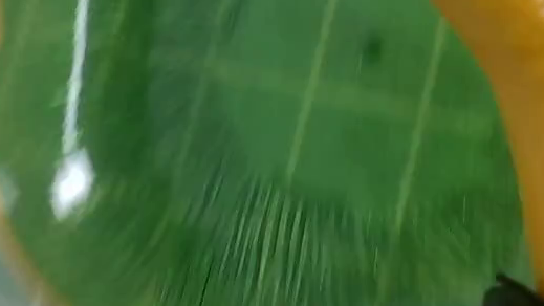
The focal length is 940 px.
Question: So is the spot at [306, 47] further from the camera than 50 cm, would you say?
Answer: nope

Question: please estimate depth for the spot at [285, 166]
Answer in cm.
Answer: 29.1

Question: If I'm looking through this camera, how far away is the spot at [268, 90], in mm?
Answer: 299

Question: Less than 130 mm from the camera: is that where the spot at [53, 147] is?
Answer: nope

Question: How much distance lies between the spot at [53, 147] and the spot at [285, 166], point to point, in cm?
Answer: 8.1

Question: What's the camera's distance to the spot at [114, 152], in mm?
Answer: 312

